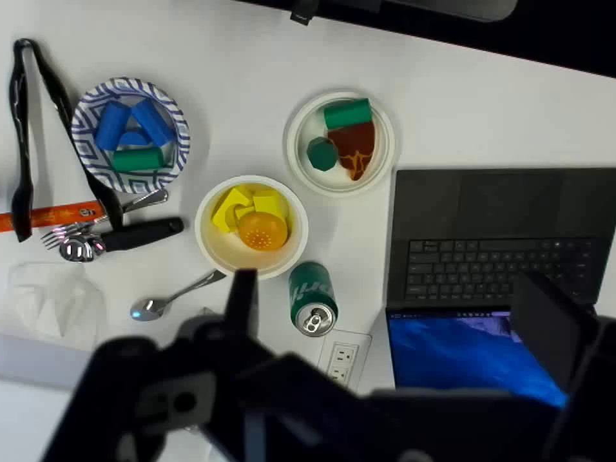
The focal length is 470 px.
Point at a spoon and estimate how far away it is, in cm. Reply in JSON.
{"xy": [150, 310], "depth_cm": 72.7}
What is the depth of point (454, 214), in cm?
70.1
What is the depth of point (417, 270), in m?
0.731
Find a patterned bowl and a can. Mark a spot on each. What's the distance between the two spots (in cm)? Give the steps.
Patterned bowl: at (87, 131), depth: about 60.7 cm
Can: at (312, 299), depth: about 61.6 cm
Difference in the image plane: about 36.1 cm
Depth difference = 61.6 - 60.7 = 0.9 cm
Distance = sqrt(difference in the image plane^2 + depth difference^2) = sqrt(36.1^2 + 0.9^2) = 36.1 cm
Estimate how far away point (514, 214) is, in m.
0.705
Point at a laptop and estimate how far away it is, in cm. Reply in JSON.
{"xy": [478, 270], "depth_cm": 73.6}
